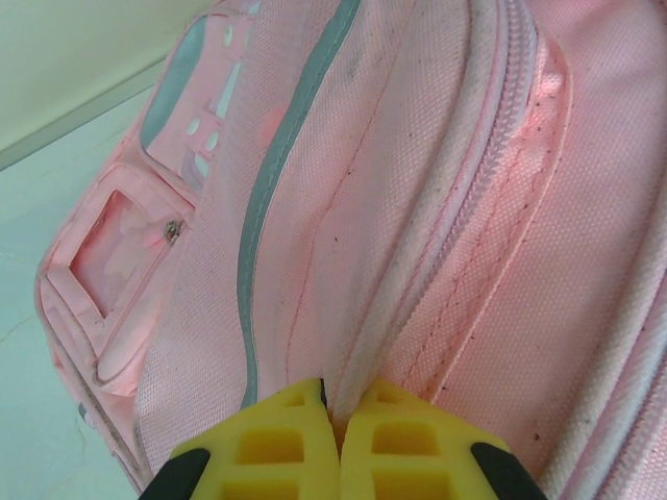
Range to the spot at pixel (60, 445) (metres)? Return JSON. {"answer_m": 0.365}
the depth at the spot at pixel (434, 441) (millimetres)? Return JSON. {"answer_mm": 66}
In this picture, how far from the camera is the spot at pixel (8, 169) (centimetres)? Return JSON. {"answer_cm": 43.5}
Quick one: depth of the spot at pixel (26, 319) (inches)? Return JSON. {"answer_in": 15.6}
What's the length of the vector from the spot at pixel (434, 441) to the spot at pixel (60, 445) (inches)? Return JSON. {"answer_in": 16.6}
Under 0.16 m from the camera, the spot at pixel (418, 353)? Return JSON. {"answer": true}
